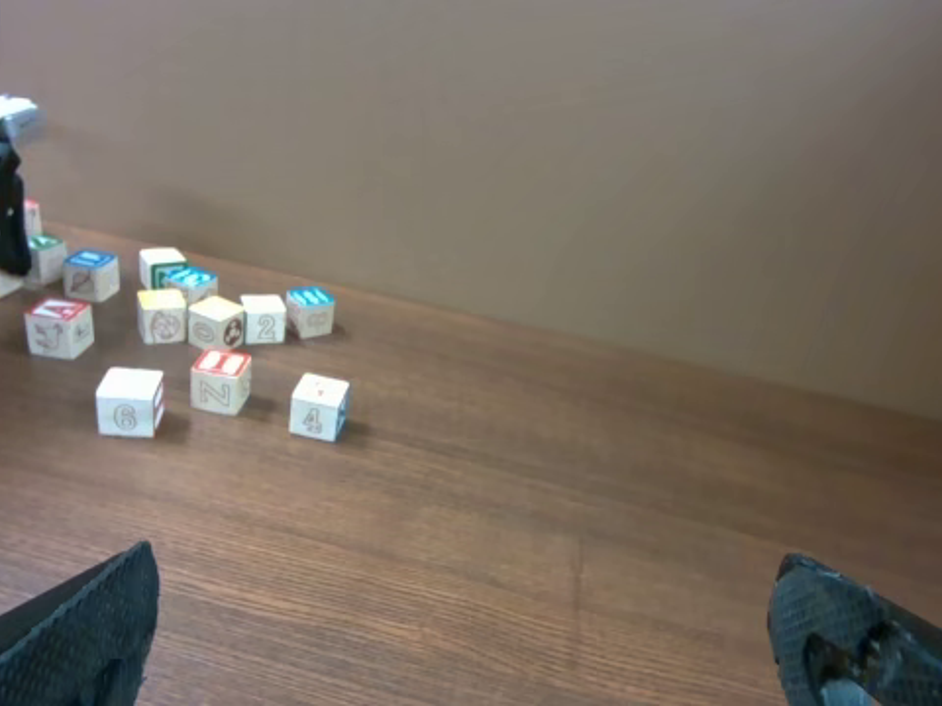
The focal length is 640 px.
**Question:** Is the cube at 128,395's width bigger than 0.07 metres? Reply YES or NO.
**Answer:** NO

